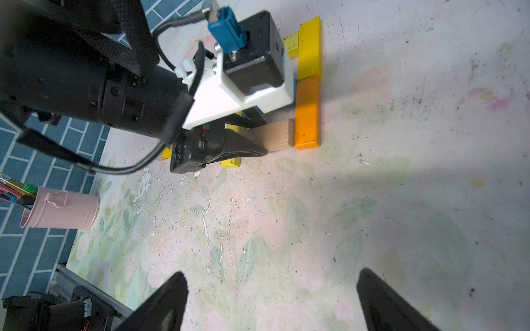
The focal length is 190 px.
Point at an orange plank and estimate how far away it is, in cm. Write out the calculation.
Pixel: (308, 86)
Edge pixels: (307, 148), (308, 78)
Size in the image = √((308 - 307)² + (148 - 78)²) = 70 px
Real size ≈ 9.0 cm
Distance = focal length × real size / size in the image = 190 × 9.0 / 70 = 24.4 cm
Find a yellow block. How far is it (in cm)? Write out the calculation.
Pixel: (310, 38)
Edge pixels: (298, 48), (321, 48)
Size in the image = 321 - 298 = 23 px
Real size ≈ 3.2 cm
Distance = focal length × real size / size in the image = 190 × 3.2 / 23 = 26.4 cm
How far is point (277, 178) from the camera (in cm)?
24.4
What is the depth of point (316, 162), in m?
0.222
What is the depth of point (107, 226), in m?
0.458
